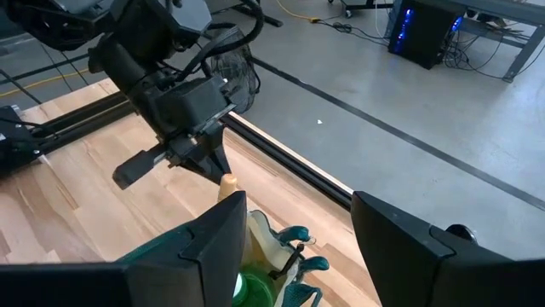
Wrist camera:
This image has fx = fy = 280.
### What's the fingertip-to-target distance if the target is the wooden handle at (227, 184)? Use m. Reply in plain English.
Distance is 0.233 m.

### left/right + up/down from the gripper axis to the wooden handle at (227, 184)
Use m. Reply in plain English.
Move 0.071 m to the left and 0.095 m down.

